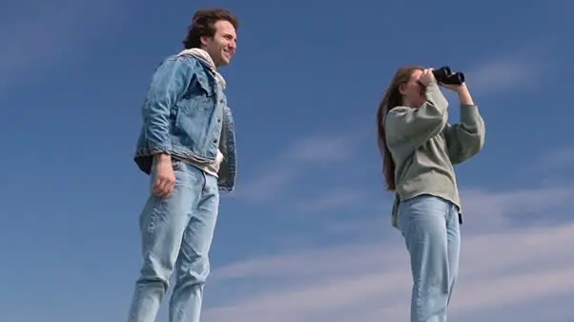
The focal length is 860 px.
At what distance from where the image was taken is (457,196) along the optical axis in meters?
7.89

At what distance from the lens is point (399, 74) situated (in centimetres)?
861

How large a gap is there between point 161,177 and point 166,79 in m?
0.89

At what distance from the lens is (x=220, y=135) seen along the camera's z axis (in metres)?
7.49

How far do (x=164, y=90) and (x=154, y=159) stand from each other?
1.94ft

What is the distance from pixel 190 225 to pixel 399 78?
9.13 feet

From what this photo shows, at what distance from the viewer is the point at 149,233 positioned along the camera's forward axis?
22.3 ft

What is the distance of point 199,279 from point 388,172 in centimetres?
233

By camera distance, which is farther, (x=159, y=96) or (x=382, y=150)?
(x=382, y=150)

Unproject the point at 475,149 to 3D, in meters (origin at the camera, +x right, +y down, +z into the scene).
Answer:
(1.77, -0.12, 8.12)

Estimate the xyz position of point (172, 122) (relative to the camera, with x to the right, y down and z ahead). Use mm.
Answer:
(-957, -322, 7114)

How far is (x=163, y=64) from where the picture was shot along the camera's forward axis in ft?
23.8

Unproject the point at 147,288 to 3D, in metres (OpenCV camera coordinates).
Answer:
(-1.09, 0.99, 6.75)

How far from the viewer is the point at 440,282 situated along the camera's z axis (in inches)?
297

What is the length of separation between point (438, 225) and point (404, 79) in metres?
1.67

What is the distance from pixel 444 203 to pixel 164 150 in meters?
2.62

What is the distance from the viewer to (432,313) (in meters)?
7.47

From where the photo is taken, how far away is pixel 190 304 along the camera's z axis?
23.0 feet

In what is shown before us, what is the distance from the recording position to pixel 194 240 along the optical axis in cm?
711

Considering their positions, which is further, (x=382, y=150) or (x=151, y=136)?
(x=382, y=150)
